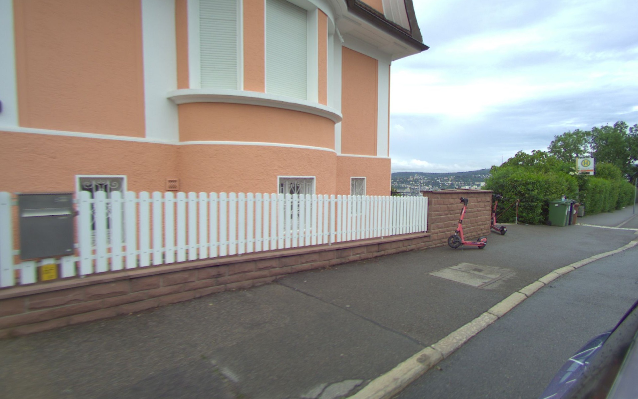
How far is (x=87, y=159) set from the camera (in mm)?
4796

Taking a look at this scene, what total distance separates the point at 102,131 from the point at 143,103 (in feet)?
2.43

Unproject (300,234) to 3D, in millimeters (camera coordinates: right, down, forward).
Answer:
(-216, 588, 5193)

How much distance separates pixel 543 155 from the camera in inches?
2284

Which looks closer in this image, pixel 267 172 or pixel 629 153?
pixel 267 172

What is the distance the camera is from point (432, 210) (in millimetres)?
7909

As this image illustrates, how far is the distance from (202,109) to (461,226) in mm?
6411

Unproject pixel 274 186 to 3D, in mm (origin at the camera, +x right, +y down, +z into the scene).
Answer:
(-719, -167, 5928)

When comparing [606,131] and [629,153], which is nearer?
[629,153]

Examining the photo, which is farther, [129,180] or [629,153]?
[629,153]

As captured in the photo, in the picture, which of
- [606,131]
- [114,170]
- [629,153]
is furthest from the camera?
[606,131]

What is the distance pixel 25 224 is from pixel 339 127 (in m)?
6.67

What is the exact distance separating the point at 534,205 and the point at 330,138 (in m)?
10.5

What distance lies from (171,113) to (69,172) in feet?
5.73

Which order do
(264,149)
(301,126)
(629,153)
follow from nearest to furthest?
1. (264,149)
2. (301,126)
3. (629,153)

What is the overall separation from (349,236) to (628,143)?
69.8 metres

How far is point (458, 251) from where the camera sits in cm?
758

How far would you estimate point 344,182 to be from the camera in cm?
862

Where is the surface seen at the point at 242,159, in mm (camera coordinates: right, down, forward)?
(-1233, -602, 5646)

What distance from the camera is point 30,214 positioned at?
2.94m

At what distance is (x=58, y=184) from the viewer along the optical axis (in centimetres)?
458

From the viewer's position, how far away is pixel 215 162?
18.1 ft

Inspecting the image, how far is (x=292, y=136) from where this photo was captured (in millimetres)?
6170
